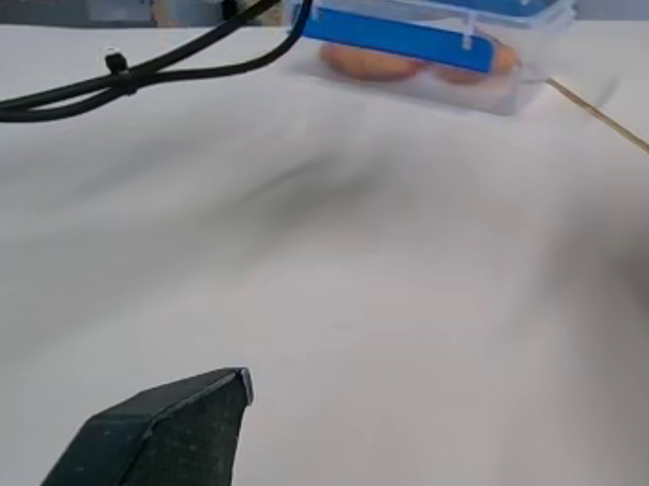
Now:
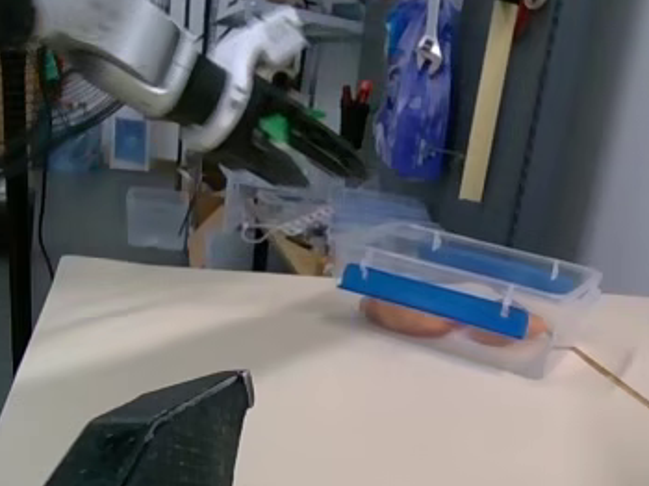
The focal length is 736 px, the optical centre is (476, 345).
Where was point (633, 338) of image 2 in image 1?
[617, 67]
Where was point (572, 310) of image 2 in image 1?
[541, 35]
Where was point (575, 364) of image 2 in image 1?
[552, 97]
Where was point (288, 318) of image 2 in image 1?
[245, 75]
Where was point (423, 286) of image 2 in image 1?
[380, 24]
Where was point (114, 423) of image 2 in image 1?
on the gripper
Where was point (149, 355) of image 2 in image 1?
[101, 126]
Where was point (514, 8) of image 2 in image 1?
out of view
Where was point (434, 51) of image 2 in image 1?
out of view
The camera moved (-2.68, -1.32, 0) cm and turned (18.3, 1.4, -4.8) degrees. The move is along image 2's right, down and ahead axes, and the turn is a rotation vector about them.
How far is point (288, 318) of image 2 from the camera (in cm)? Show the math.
Match in image 1: (245, 75)
Lens distortion: small
With the camera's turn undone = (245, 75) rotated by (-18.3, -1.4, 4.8) degrees = (253, 302)
Disparity in x = 253 − 288 = -35 px
Pixels from centre = 253 − 476 = -223 px
Depth = (focal length × move right − pixels from centre × move ahead) ÷ disparity = (736 × (-2.68) − (-223) × 0) ÷ (-35) = (-1972.48 − 0) ÷ (-35) = -1972.48 ÷ (-35) = 56.4 cm
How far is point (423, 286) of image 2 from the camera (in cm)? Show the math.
Match in image 1: (380, 24)
Lens distortion: small
With the camera's turn undone = (380, 24) rotated by (-18.3, -1.4, 4.8) degrees = (386, 270)
Disparity in x = 386 − 423 = -37 px
Pixels from centre = 386 − 476 = -90 px
Depth = (focal length × move right − pixels from centre × move ahead) ÷ disparity = (736 × (-2.68) − (-90) × 0) ÷ (-37) = (-1972.48 − 0) ÷ (-37) = -1972.48 ÷ (-37) = 53.3 cm
